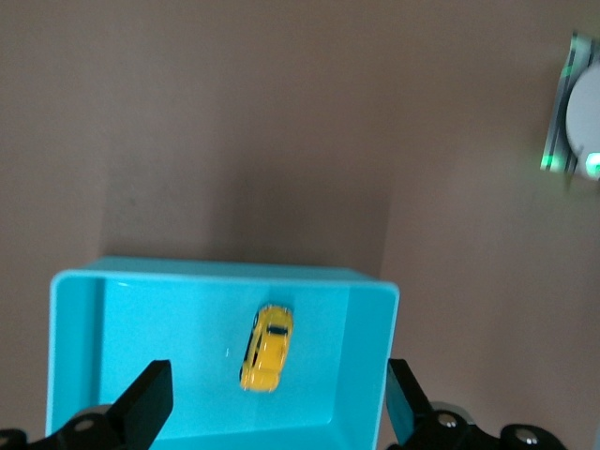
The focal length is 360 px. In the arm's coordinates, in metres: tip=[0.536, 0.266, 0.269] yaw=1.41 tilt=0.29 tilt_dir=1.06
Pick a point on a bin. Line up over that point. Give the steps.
Bin: at (225, 274)
Where the gripper would land: (231, 241)
Error right in the image ≈ -0.013 m
Error up in the image ≈ -0.013 m
Image right, in the arm's axes = (cos(yaw), sin(yaw)) = (cos(1.41), sin(1.41)) = (0.160, 0.987)
Image up, in the arm's axes = (-sin(yaw), cos(yaw)) = (-0.987, 0.160)
Move = error right × image right + error up × image up = -0.013 × (0.160, 0.987) + (-0.013) × (-0.987, 0.160) = (0.011, -0.015) m
Goal = tip + move = (0.536, 0.266) + (0.011, -0.015) = (0.547, 0.251) m
Distance to move = √(0.011² + (-0.015)²) = 0.019 m
Lined up already (within 0.02 m)? 0.019 < 0.02, so yes
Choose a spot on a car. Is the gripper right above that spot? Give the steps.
Car: at (266, 347)
Where the gripper would land: (231, 241)
Error right in the image ≈ 0.030 m
Error up in the image ≈ -0.114 m
Image right, in the arm's axes = (cos(yaw), sin(yaw)) = (cos(1.41), sin(1.41)) = (0.160, 0.987)
Image up, in the arm's axes = (-sin(yaw), cos(yaw)) = (-0.987, 0.160)
Move = error right × image right + error up × image up = 0.030 × (0.160, 0.987) + (-0.114) × (-0.987, 0.160) = (0.117, 0.011) m
Goal = tip + move = (0.536, 0.266) + (0.117, 0.011) = (0.653, 0.277) m
Distance to move = √(0.117² + 0.011²) = 0.118 m
Lined up (within 0.02 m)? 0.118 ≥ 0.02, so no
